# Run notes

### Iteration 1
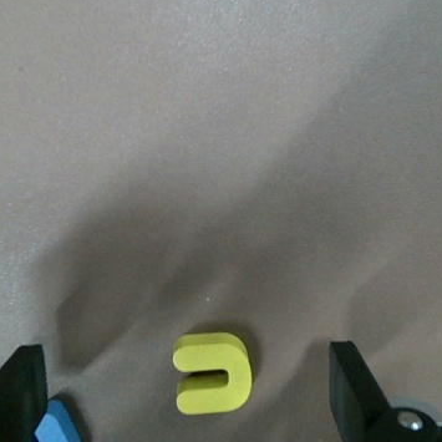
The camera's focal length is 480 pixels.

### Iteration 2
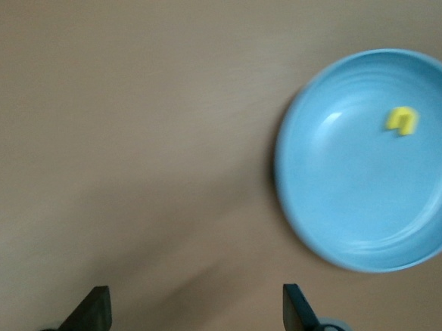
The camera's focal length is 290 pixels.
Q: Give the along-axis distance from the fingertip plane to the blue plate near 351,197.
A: 4.5 inches
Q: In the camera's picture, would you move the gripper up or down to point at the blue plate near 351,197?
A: Up
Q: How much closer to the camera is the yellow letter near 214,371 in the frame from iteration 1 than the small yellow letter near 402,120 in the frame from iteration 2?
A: 4.5 inches
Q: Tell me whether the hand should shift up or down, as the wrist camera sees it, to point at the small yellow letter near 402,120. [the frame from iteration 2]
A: Up
